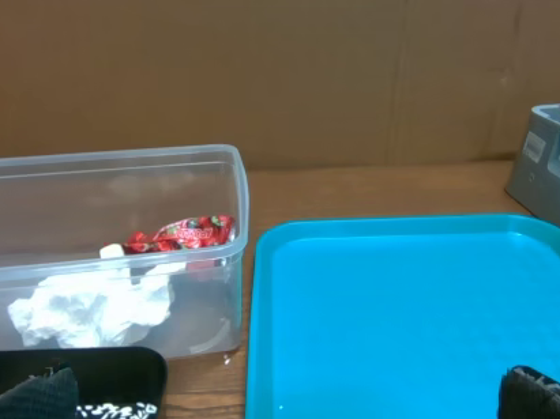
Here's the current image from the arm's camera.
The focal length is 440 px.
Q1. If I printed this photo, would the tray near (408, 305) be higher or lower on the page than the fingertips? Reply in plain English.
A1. The tray near (408, 305) is higher in the photo.

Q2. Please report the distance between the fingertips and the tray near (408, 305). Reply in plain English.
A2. From the end effector fingertips to the tray near (408, 305) it is 11.4 in.

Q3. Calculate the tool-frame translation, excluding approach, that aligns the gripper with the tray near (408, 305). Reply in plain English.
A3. The in-plane displacement from the gripper axis to the tray near (408, 305) amounts to 3.8 in right and 5.8 in down.

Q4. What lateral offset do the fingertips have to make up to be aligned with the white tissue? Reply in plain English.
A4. The off-center distance of the white tissue from the gripper centerline is 5.1 in left.

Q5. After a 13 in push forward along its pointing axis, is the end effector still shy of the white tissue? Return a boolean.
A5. false

